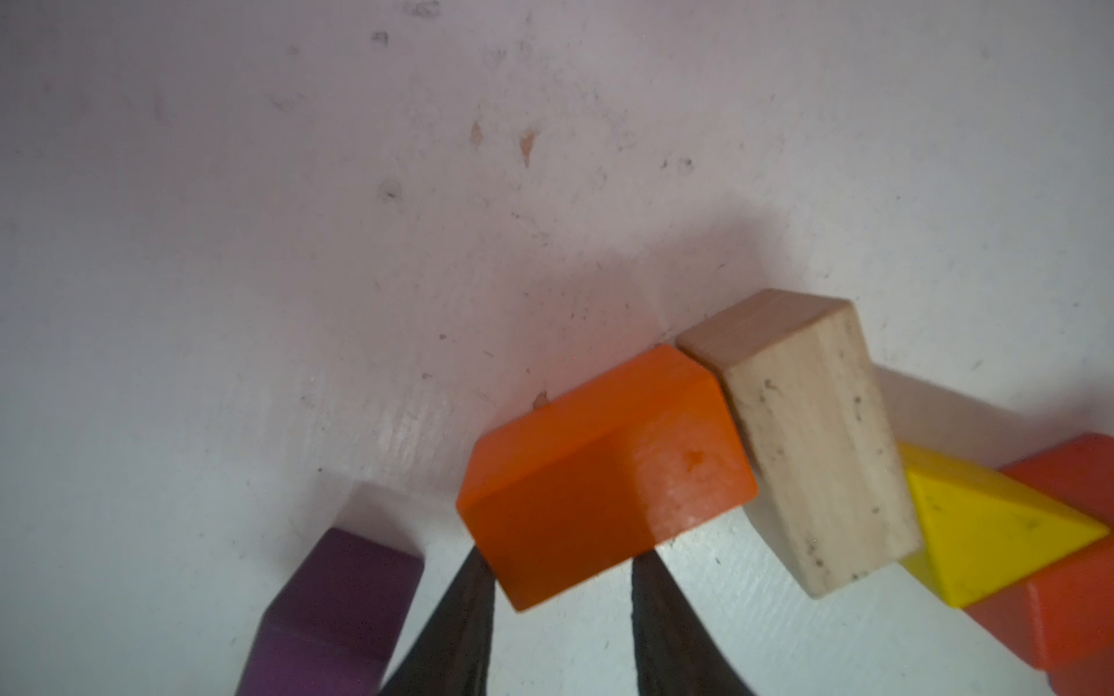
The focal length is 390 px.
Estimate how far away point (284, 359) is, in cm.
10.1
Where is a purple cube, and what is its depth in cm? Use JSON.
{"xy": [343, 597], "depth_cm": 9.5}
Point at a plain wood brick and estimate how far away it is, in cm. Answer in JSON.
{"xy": [814, 446], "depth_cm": 8.2}
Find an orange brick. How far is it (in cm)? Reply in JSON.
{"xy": [602, 469], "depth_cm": 8.1}
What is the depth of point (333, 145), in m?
0.092
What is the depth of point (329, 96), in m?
0.090
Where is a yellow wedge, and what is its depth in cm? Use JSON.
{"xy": [988, 536], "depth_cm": 8.9}
